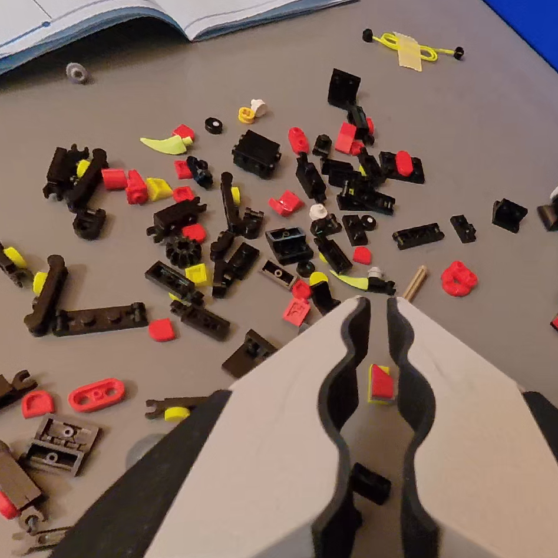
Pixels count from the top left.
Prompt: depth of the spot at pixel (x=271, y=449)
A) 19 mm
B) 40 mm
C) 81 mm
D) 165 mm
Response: C

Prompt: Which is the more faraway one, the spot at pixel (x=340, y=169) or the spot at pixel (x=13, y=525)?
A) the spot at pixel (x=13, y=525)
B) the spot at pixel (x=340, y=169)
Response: B

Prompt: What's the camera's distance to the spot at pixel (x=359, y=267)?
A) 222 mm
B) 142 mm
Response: A

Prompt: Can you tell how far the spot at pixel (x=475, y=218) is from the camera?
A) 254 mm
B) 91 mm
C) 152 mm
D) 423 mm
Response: A

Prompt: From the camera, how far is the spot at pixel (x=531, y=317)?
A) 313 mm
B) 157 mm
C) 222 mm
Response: C

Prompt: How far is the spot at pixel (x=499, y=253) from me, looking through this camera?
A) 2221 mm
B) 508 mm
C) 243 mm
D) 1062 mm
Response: C

